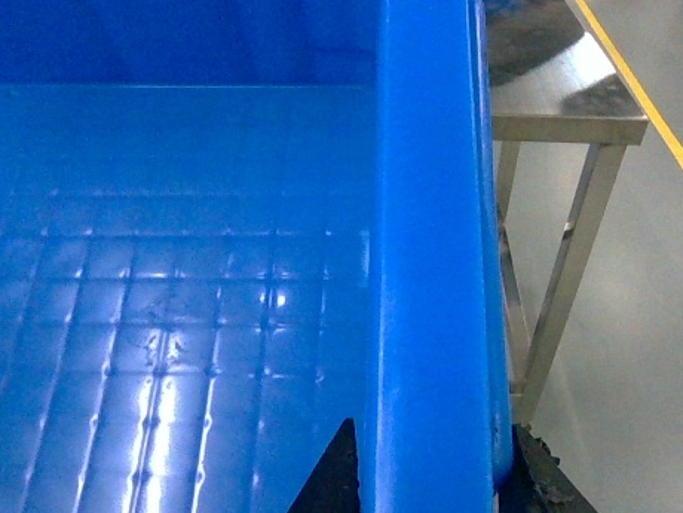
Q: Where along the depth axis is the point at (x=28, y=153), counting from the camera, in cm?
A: 30 cm
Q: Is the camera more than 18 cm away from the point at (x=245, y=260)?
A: Yes
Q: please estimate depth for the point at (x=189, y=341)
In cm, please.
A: 25 cm
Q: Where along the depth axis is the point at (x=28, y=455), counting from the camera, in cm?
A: 23 cm
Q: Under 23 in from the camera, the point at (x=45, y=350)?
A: Yes
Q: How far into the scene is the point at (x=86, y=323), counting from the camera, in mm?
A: 260 mm
